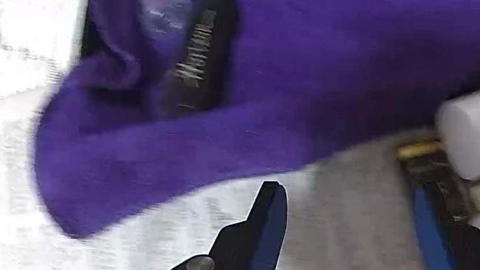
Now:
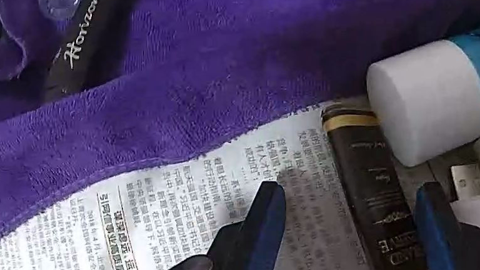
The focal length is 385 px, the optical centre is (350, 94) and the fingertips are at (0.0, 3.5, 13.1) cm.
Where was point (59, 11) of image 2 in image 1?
[160, 32]
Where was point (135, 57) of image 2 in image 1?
[247, 83]
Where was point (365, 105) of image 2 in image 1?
[434, 135]
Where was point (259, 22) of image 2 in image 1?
[347, 63]
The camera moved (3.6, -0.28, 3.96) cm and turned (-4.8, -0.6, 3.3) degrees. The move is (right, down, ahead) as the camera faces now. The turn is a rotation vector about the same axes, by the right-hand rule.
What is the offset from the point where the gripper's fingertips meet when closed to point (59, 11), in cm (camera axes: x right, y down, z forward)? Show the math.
Same point in image 1: (160, 32)
Lens distortion: too large to triangulate
Depth by eye ≈ 13.6 cm
Right of the camera ≈ -13.3 cm
Down from the camera ≈ -3.8 cm
From the fingertips = (right, down, depth) - fingertips = (-13.3, -3.8, 13.6) - (0.0, 3.5, 13.1) = (-13.3, -7.3, 0.5) cm
Is that point where the fingertips would close? no
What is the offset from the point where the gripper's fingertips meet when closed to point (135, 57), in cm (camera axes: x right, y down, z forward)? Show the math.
Same point in image 1: (247, 83)
Lens distortion: too large to triangulate
Depth by eye ≈ 13.6 cm
Right of the camera ≈ -8.6 cm
Down from the camera ≈ -1.5 cm
From the fingertips = (right, down, depth) - fingertips = (-8.6, -1.5, 13.6) - (0.0, 3.5, 13.1) = (-8.6, -5.0, 0.5) cm
Is that point where the fingertips would close? no
